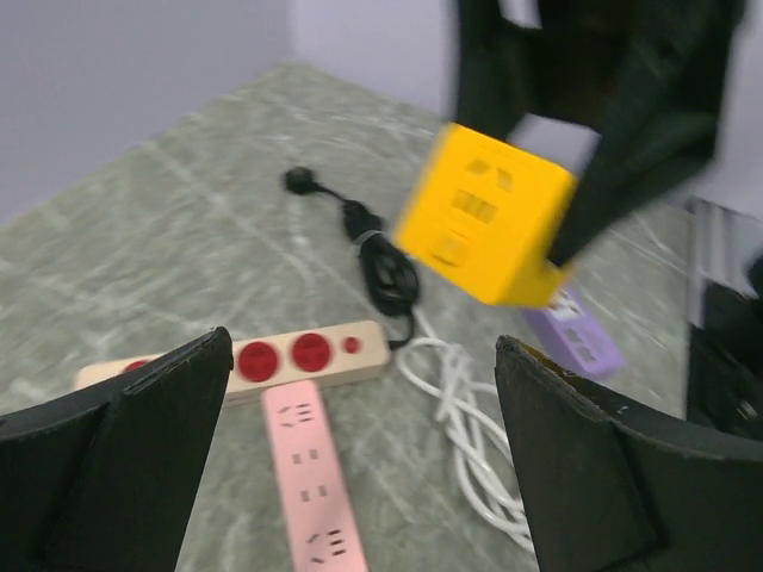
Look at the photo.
From the camera's viewpoint, would 'go right of the pink power strip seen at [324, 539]' be a good hint for finding the yellow plug?
A: no B: yes
B
Suppose a cable pulls the pink power strip and the yellow plug toward the lens at the same speed. Does the pink power strip arrive first?
A: no B: yes
A
A lid slides in horizontally and hides the yellow plug only after hiding the pink power strip. From which side of the image does it enter: right or left?
A: left B: right
A
With one ping from a sonar on the camera, would it pick up the echo off the yellow plug before the one off the pink power strip?
A: yes B: no
A
